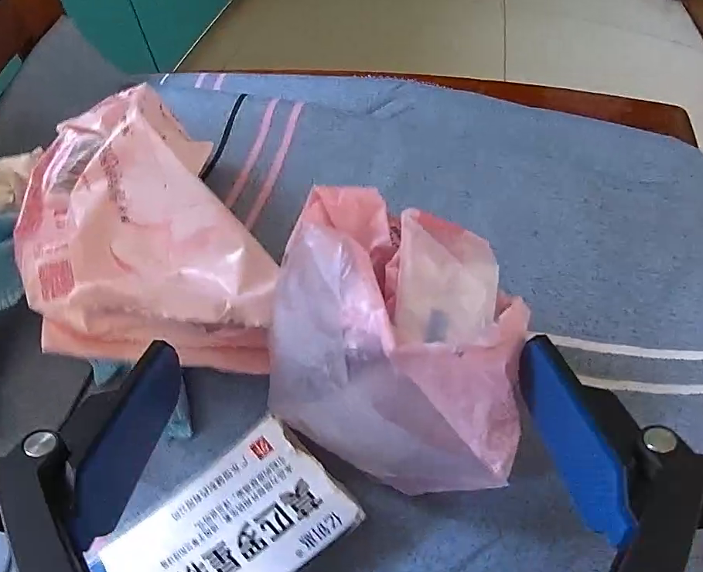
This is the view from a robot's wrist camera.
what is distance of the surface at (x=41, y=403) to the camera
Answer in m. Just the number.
0.169
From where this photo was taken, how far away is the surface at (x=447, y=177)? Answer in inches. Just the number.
7.6
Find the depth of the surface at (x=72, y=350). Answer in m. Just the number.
0.133
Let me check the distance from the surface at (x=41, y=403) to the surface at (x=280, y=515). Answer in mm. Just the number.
121
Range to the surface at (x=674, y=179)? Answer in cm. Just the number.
17.9
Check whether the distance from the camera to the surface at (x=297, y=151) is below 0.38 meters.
Yes.
